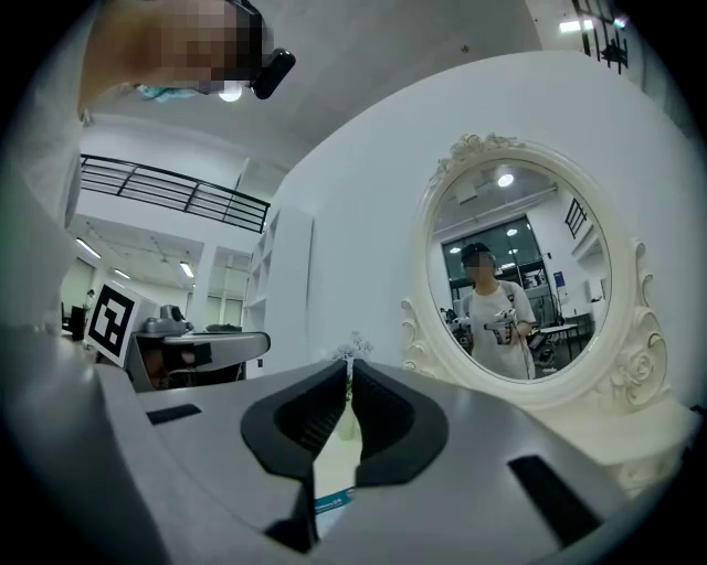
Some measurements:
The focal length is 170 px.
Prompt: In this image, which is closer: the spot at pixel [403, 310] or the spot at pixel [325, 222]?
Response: The nearer to the camera, of the spot at pixel [403, 310] and the spot at pixel [325, 222], is the spot at pixel [403, 310].

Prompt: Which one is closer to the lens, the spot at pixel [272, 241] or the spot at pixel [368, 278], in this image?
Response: Between the spot at pixel [272, 241] and the spot at pixel [368, 278], the one more in the foreground is the spot at pixel [368, 278].

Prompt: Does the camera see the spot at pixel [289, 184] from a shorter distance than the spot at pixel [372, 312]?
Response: No.

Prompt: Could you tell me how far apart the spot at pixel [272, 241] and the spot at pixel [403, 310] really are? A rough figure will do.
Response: The distance of the spot at pixel [272, 241] from the spot at pixel [403, 310] is about 1.00 meters.

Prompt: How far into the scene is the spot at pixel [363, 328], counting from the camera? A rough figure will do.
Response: The camera is separated from the spot at pixel [363, 328] by 0.60 meters.

